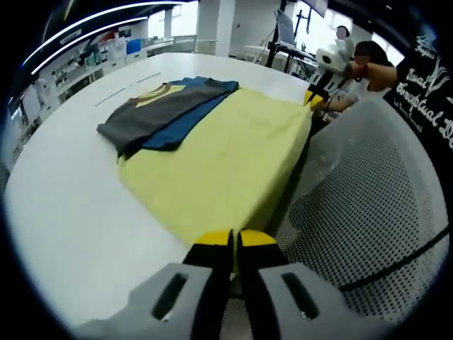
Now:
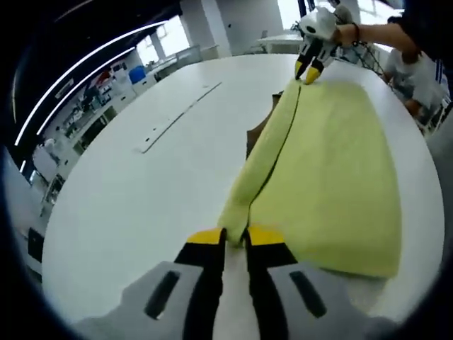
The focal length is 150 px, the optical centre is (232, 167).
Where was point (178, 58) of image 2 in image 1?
[174, 42]
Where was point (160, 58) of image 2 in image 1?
[165, 35]
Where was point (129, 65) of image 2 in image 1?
[135, 33]
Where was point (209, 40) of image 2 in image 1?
[212, 34]
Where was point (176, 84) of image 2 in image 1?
[142, 67]
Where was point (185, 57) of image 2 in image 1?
[181, 42]
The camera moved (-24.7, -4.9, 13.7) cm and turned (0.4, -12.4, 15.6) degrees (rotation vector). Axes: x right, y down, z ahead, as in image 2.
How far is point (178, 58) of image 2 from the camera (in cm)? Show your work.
Match in image 1: (174, 42)
Lens distortion: too large to triangulate
Depth: about 196.1 cm
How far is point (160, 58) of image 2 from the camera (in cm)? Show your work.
Match in image 1: (165, 35)
Lens distortion: too large to triangulate
Depth: about 427.3 cm
